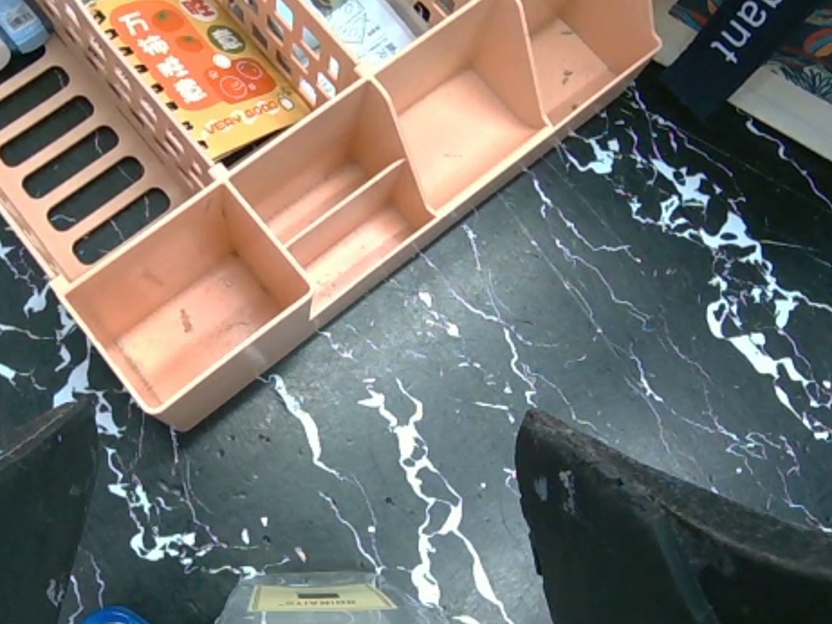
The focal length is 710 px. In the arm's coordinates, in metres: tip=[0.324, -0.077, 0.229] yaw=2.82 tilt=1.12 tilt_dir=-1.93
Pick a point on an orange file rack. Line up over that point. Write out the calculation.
Orange file rack: pixel (199, 314)
Spot straight below the gripper: (281, 478)
Offset right in the image ≈ -0.045 m
Offset up in the image ≈ 0.083 m
Image right, in the arm's axes = (cos(yaw), sin(yaw)) = (cos(2.82), sin(2.82)) = (-0.949, 0.316)
Image up, in the arm's axes = (-sin(yaw), cos(yaw)) = (-0.316, -0.949)
Move = offset right × image right + offset up × image up = -0.045 × (-0.949, 0.316) + 0.083 × (-0.316, -0.949) = (0.016, -0.093) m
New position = tip + move = (0.324, -0.077) + (0.016, -0.093) = (0.340, -0.170) m
Distance to move = √(0.016² + (-0.093)²) = 0.094 m
Lined up to begin with (within 0.02 m)? 0.094 ≥ 0.02, so no
